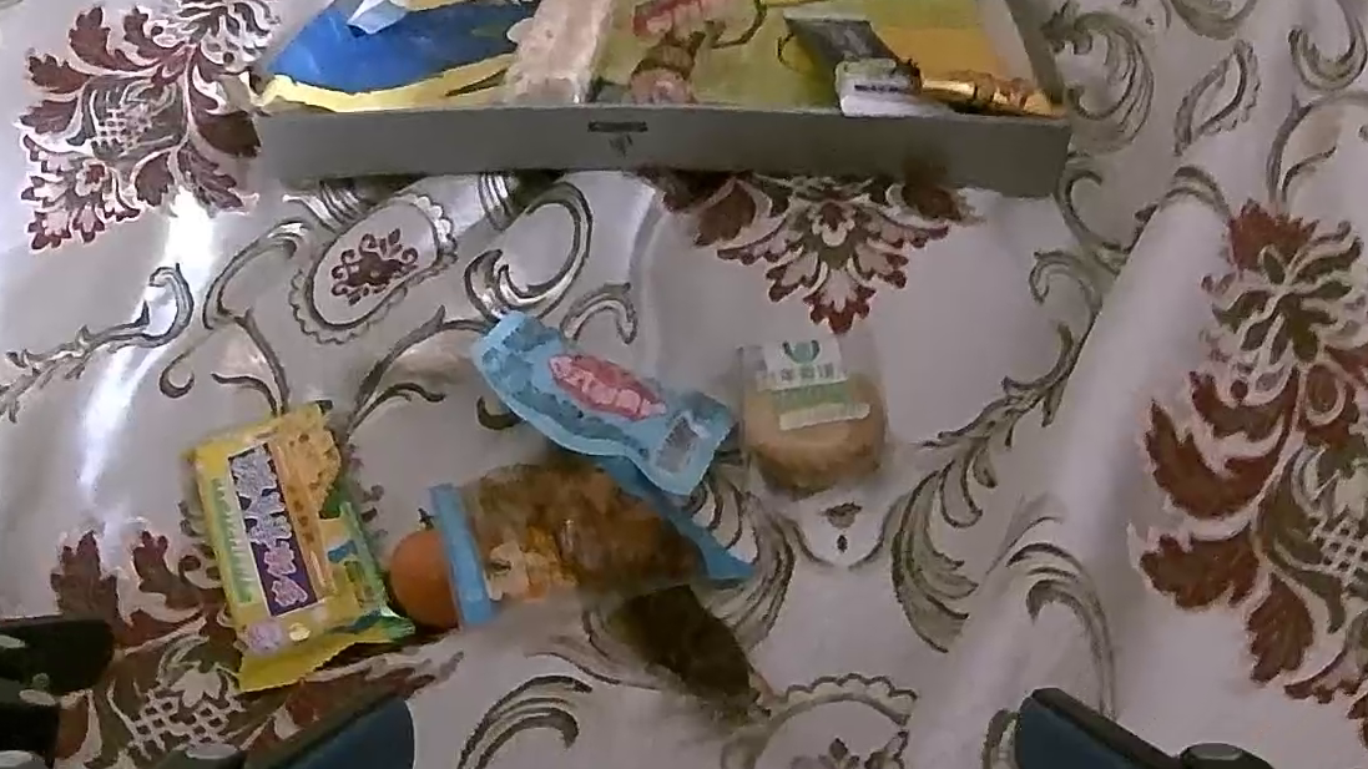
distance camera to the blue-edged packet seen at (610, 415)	30.5 cm
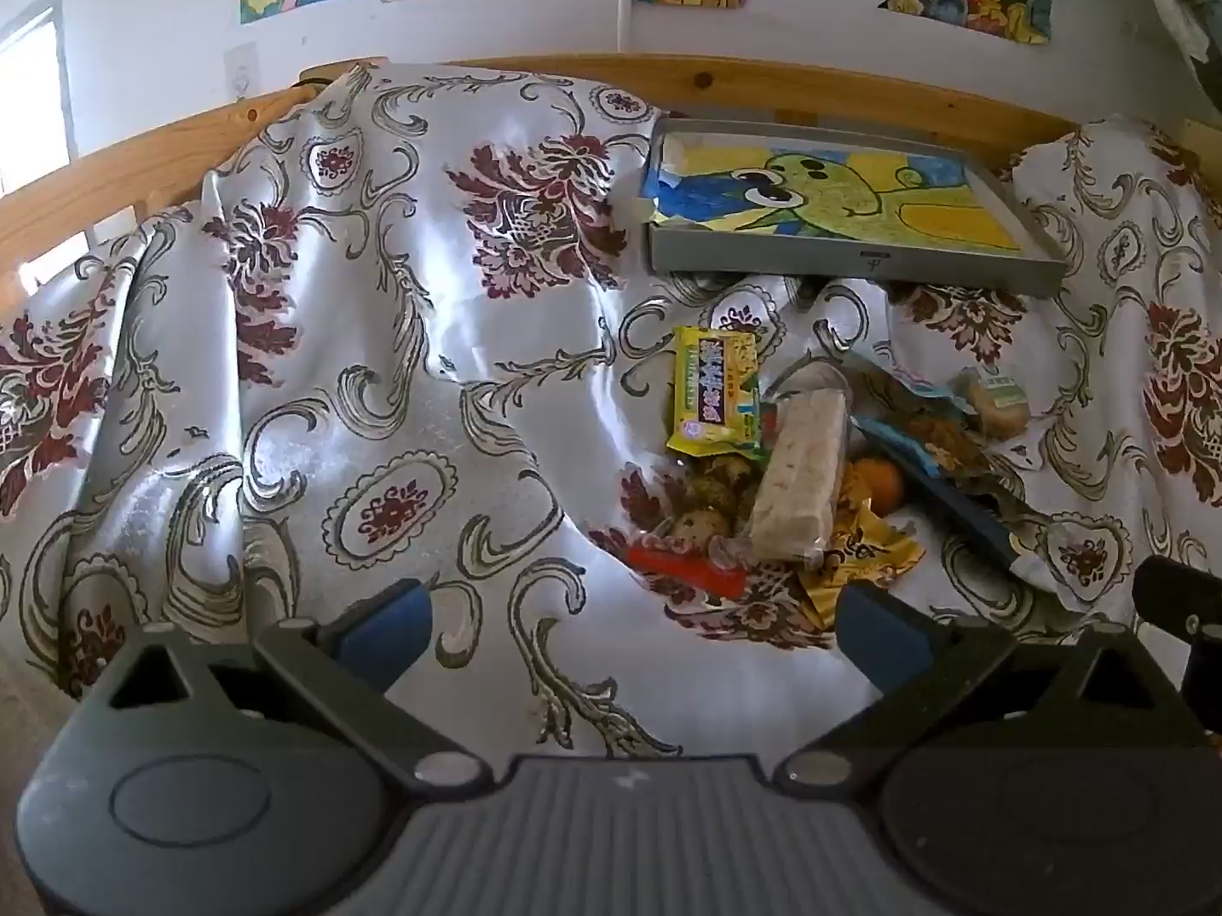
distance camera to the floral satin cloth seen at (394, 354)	35.8 cm
